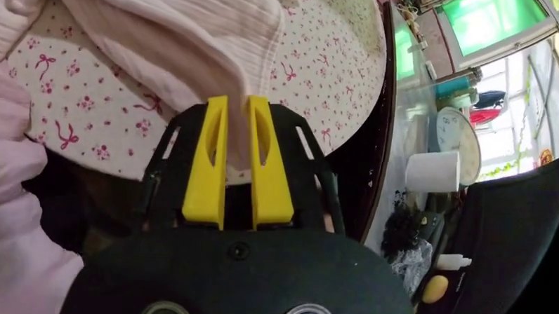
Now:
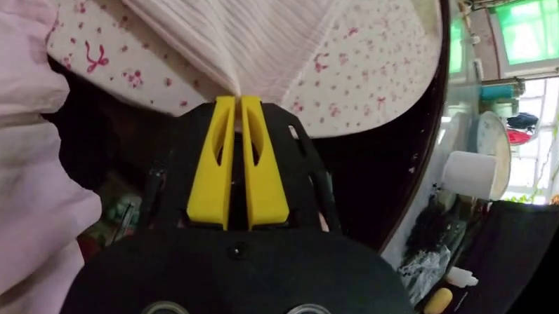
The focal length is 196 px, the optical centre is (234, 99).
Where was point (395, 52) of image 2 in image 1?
[336, 84]
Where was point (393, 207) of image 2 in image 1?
[358, 219]
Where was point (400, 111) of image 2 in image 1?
[348, 135]
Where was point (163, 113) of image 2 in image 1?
[131, 179]
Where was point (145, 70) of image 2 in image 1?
[111, 143]
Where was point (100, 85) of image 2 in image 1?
[73, 159]
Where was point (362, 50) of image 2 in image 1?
[301, 91]
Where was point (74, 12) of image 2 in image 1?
[41, 92]
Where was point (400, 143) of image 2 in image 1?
[354, 161]
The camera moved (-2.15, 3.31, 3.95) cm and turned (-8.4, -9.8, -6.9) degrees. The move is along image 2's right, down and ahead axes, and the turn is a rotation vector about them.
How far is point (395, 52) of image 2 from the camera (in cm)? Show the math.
Same point in image 1: (336, 84)
Lens distortion: too large to triangulate
Estimated depth ≈ 28.0 cm
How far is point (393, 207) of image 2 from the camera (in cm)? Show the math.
Same point in image 1: (358, 219)
Lens distortion: too large to triangulate
Estimated depth ≈ 27.3 cm
